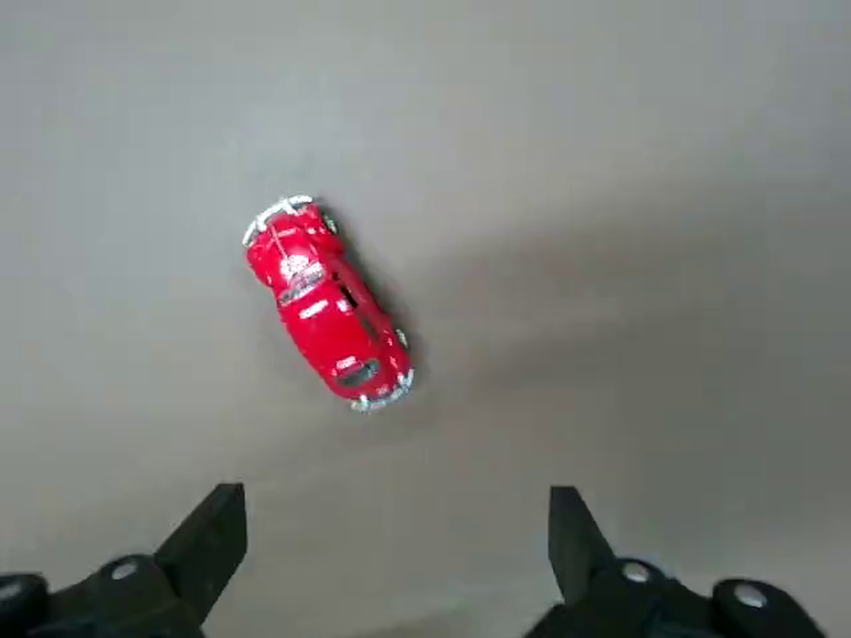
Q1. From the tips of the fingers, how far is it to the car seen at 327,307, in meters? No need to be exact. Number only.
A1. 0.12

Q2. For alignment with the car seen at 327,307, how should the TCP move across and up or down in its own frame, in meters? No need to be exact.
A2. left by 0.04, up by 0.05

